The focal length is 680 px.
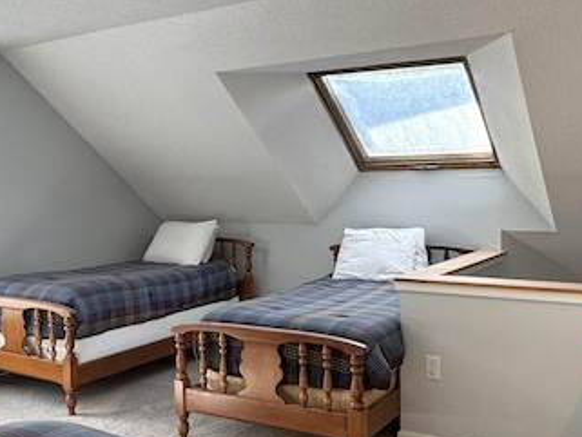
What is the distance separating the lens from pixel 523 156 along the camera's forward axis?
13.4ft

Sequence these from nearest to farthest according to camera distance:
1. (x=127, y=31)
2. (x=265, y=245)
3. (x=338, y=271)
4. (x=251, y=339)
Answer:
(x=251, y=339) < (x=127, y=31) < (x=338, y=271) < (x=265, y=245)

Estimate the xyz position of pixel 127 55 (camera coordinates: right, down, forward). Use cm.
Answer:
(-100, -100, 416)

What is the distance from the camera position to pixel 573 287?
2.93 meters

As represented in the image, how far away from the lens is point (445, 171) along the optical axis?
188 inches

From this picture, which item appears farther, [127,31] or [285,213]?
[285,213]

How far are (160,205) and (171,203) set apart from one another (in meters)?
0.14

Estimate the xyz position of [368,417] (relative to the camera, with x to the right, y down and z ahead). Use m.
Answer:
(0.34, 0.88, 3.02)

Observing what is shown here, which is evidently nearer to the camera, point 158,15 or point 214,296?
point 158,15

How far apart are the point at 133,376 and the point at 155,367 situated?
0.25 meters

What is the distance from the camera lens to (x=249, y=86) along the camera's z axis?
4.29 metres

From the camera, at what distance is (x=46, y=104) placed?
493 centimetres

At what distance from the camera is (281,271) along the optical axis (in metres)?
5.51

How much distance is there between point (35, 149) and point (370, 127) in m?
2.40

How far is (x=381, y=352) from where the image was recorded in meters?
3.06

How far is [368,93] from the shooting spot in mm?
4644

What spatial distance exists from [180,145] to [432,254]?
195cm

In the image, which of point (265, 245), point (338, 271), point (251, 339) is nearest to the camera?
point (251, 339)

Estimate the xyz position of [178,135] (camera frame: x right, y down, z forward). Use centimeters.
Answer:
(-79, -59, 479)

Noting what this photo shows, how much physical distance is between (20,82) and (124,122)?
30.0 inches

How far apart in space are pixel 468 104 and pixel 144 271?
8.13ft

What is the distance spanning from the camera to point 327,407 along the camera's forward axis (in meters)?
3.04

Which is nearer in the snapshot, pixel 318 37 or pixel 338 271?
pixel 318 37
